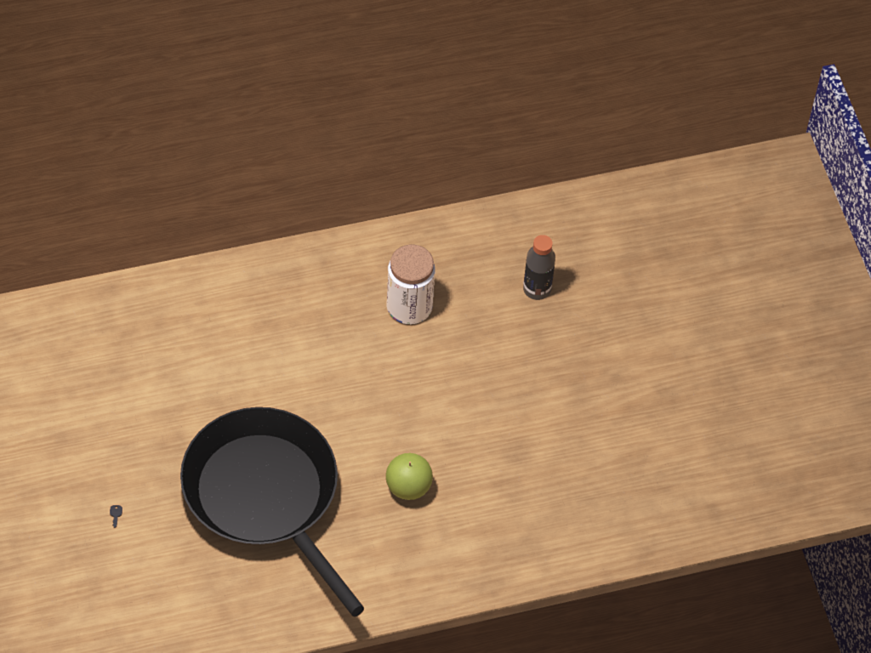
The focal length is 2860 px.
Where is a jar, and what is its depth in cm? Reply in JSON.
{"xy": [410, 284], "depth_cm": 447.2}
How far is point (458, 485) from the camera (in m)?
4.415
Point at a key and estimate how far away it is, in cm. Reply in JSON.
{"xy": [116, 513], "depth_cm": 436.1}
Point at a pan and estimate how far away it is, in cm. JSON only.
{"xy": [264, 483], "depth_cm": 439.9}
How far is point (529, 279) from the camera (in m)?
4.564
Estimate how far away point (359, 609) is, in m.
4.219
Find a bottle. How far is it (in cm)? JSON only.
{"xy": [539, 269], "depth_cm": 452.8}
